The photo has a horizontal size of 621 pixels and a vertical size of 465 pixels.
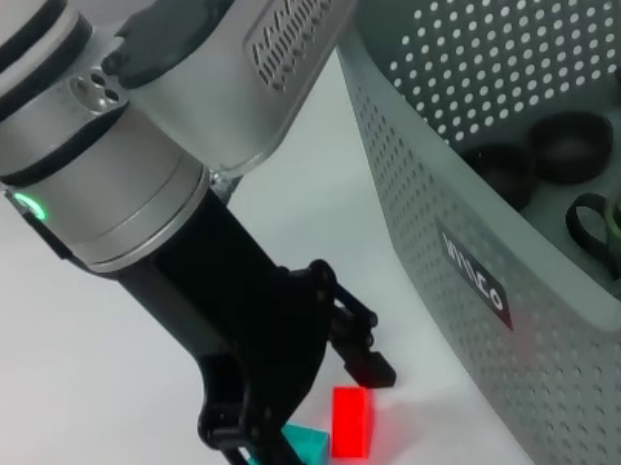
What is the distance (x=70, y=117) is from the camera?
0.897ft

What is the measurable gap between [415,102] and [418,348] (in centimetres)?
13.5

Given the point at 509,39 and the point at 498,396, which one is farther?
the point at 509,39

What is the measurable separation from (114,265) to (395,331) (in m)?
0.20

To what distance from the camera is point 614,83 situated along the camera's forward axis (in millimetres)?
540

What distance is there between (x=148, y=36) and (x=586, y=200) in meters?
0.27

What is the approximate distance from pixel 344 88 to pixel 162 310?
0.37 metres

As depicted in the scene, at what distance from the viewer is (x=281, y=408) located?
339 millimetres

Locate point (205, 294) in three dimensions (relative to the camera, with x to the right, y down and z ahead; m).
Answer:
(-0.035, 0.021, 0.316)

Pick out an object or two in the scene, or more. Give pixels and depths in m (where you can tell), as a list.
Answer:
- red block (347, 421): 0.415 m
- teal block (305, 447)
- grey-green storage bin (552, 362): 0.307 m

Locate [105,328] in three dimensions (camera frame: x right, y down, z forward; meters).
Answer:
(-0.114, 0.053, 0.529)

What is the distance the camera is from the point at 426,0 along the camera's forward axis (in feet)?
1.55

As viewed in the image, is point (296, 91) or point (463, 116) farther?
point (463, 116)

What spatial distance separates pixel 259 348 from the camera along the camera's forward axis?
1.094 ft

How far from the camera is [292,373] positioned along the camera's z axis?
34.6cm

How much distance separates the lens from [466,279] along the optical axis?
35.5 centimetres

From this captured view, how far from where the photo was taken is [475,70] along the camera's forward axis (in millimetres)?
505

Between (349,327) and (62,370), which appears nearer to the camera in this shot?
(349,327)
